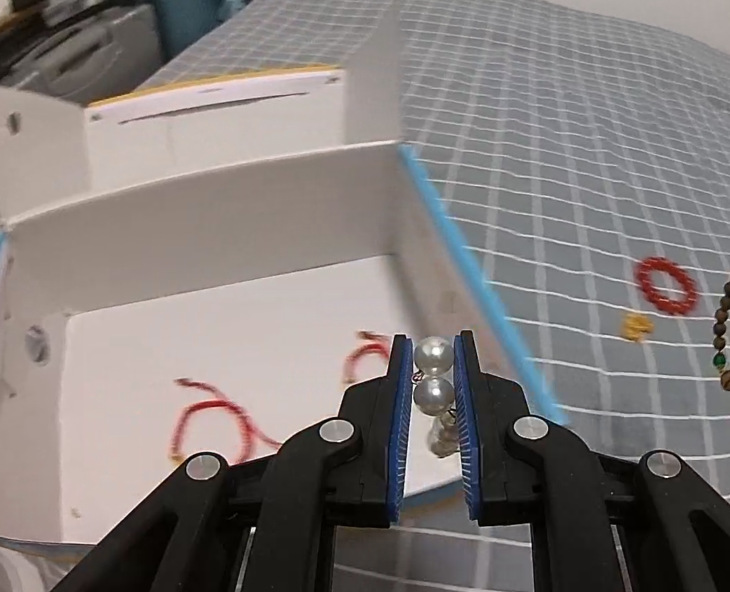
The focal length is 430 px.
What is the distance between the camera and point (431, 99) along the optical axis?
60.3 cm

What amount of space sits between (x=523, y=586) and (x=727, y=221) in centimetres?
53.1

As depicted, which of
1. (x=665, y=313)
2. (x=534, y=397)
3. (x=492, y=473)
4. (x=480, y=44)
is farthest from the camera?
(x=480, y=44)

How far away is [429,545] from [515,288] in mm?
225

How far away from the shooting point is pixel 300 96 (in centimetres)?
47.8

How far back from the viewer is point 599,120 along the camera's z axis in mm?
578

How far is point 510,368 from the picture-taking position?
0.200m

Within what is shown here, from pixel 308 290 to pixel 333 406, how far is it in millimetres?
106

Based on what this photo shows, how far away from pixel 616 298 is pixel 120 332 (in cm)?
44.5

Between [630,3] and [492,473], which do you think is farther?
[630,3]

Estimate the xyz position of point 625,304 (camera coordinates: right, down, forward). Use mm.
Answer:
(237, 13, 344)

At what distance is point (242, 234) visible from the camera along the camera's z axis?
326 mm

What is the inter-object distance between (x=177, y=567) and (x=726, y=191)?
2.435ft

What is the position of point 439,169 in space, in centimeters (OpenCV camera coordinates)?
(8.5, -14.7, 48.0)

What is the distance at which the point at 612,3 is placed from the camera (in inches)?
31.57

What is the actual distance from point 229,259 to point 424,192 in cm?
17.2

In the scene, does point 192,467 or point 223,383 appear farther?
point 223,383

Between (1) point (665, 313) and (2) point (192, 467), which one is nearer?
(2) point (192, 467)

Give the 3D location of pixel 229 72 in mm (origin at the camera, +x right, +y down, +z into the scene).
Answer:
(-260, -393, 681)

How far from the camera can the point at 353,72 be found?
17.54 inches

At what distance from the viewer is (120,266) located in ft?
1.035

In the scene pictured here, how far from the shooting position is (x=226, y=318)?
34.6 centimetres

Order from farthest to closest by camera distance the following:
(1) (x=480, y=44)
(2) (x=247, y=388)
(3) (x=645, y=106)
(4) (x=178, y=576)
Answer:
(1) (x=480, y=44) → (3) (x=645, y=106) → (2) (x=247, y=388) → (4) (x=178, y=576)
